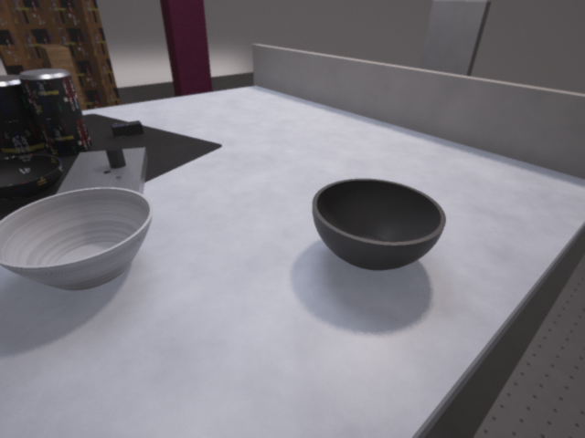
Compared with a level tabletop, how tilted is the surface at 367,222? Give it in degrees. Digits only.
45

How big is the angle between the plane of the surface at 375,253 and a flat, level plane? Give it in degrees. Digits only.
81

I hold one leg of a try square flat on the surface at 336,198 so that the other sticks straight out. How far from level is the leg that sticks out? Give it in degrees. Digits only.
16

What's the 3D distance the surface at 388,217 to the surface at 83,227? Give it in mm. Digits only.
321

